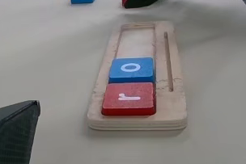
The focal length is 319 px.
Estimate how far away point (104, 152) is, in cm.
17.6
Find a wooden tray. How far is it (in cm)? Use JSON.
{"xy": [176, 98], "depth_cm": 20.0}
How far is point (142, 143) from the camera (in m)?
0.181
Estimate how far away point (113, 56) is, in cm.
25.7
